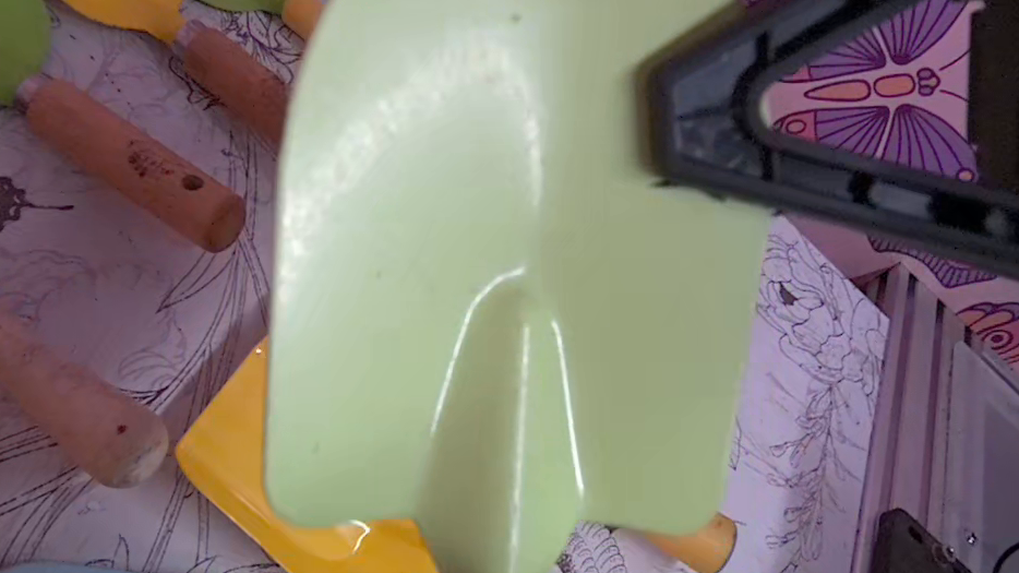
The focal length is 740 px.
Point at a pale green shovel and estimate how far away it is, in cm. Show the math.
Pixel: (507, 296)
Endpoints: (270, 394), (733, 418)
Size in pixels = √((733 - 270)² + (418 - 394)²) = 464 px
True size ≈ 6.5 cm
Distance from the camera = focal length × true size / size in pixels = 740 × 6.5 / 464 = 10.4 cm
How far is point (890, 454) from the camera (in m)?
0.433
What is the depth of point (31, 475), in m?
0.220
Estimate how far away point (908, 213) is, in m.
0.095
